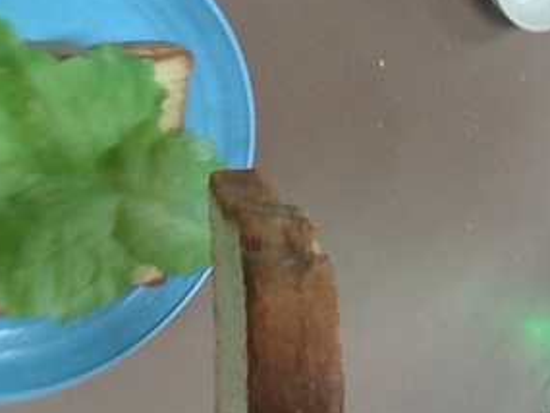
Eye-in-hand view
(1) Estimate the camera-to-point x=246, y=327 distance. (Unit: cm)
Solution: 13.8 cm
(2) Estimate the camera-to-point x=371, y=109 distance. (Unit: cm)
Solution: 46.6 cm
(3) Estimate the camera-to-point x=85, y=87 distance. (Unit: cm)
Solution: 27.9 cm
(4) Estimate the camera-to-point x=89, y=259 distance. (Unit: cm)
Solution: 31.7 cm
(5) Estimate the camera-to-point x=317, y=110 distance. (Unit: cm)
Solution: 43.4 cm
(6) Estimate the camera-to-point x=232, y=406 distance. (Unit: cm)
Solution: 16.1 cm
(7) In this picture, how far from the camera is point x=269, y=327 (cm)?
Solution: 13.4 cm
